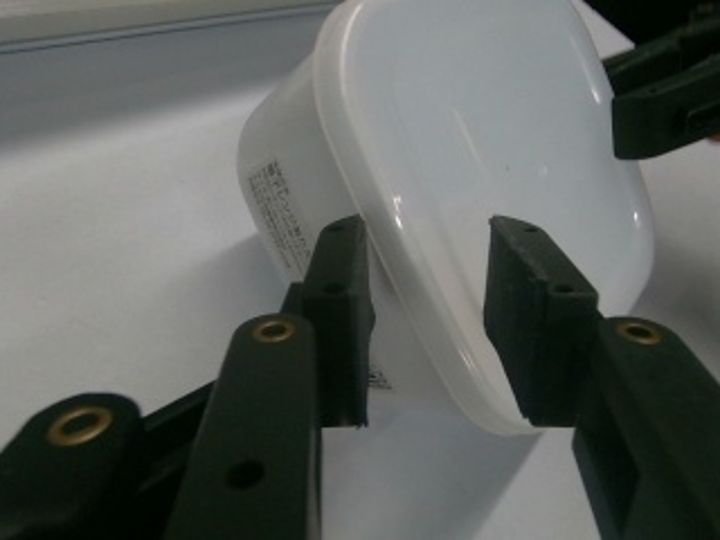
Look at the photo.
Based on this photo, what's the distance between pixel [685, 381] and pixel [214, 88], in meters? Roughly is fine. Roughly 0.21 m in a straight line.
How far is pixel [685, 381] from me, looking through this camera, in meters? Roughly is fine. 0.06 m.
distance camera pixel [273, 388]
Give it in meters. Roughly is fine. I'd say 0.06 m.
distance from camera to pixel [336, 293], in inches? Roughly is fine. 3 in or so.
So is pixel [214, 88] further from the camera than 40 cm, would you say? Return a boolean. False
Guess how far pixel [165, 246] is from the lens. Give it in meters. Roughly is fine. Looks like 0.17 m.
